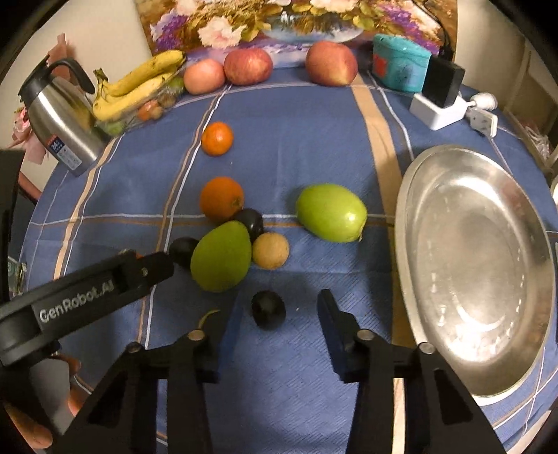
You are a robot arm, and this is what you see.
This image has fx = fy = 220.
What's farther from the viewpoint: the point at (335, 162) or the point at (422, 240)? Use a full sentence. Between the point at (335, 162) and the point at (422, 240), the more distant from the lens is the point at (335, 162).
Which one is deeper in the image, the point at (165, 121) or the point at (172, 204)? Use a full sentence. Between the point at (165, 121) and the point at (172, 204), the one that lies farther from the camera is the point at (165, 121).
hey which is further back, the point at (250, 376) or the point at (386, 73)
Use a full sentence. When the point at (250, 376) and the point at (386, 73) are compared by camera distance, the farther is the point at (386, 73).
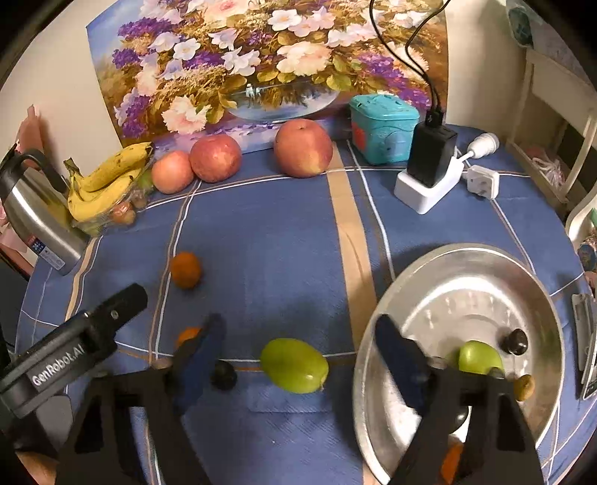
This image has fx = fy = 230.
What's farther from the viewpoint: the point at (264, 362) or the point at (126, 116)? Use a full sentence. Between the point at (264, 362) and the point at (126, 116), the more distant from the lens is the point at (126, 116).
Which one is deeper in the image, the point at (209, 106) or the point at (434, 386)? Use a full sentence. Between the point at (209, 106) and the point at (434, 386), the one that lies farther from the camera is the point at (209, 106).
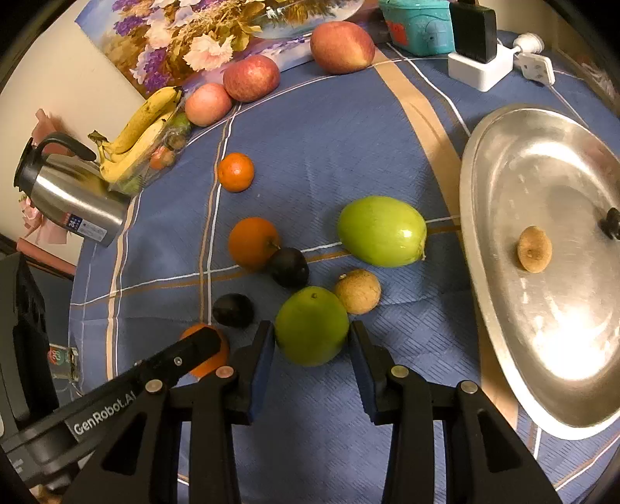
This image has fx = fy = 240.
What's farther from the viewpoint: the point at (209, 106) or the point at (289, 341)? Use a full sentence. Between the point at (209, 106) and the point at (289, 341), the more distant from the lens is the point at (209, 106).
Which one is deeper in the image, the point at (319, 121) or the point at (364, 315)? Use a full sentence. Between the point at (319, 121) and the point at (364, 315), the one that lies farther from the camera is the point at (319, 121).
